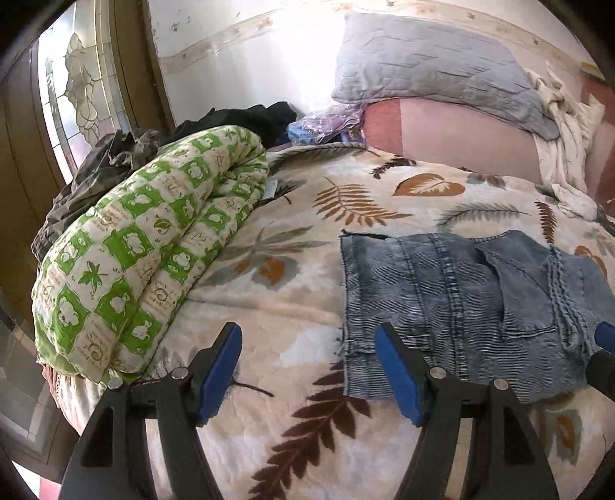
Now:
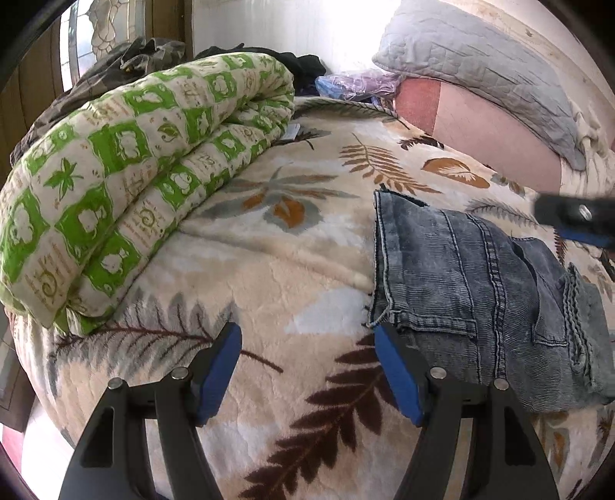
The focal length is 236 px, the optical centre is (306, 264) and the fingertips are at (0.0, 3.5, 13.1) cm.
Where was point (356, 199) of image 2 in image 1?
[327, 245]
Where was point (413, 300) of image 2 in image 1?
[370, 327]
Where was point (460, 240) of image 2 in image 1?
[416, 263]
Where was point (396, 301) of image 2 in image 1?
[353, 332]
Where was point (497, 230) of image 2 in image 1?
[457, 241]
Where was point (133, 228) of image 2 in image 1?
[151, 304]
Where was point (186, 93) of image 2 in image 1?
[169, 188]
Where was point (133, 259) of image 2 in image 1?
[156, 327]
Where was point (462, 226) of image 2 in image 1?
[418, 250]
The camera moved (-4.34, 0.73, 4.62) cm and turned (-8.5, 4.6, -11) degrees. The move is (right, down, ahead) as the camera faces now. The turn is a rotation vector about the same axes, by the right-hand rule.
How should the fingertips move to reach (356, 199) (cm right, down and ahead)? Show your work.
Match in image 1: (327, 245)
Lens distortion: small
Without the rotation = (327, 245) rotated by (8.5, -4.6, 11) degrees = (315, 212)
Shift in x = 315 − 356 = -41 px
Pixels from centre = 315 − 306 = 9 px
Depth = (focal length × move right − pixels from centre × move ahead) ÷ shift = (236 × (-4.34) − 9 × 4.62) ÷ (-41) = (-1024.24 − 41.58) ÷ (-41) = -1065.82 ÷ (-41) = 26.0 cm
Right of the camera ≈ 5.7 cm
Down from the camera ≈ -7.5 cm
From the fingertips = (right, down, depth) − fingertips = (5.7, -7.5, 26.0) − (0.0, 3.5, 13.1) = (5.7, -11.0, 12.9) cm
If I closed now, would that point be between the fingertips? no
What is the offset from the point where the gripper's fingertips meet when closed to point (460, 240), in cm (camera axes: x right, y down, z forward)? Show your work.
Match in image 1: (416, 263)
Lens distortion: too large to triangulate
Depth ≈ 17.3 cm
Right of the camera ≈ 13.4 cm
Down from the camera ≈ -2.2 cm
From the fingertips = (right, down, depth) − fingertips = (13.4, -2.2, 17.3) − (0.0, 3.5, 13.1) = (13.4, -5.7, 4.2) cm
If I closed now, would that point be between the fingertips? no
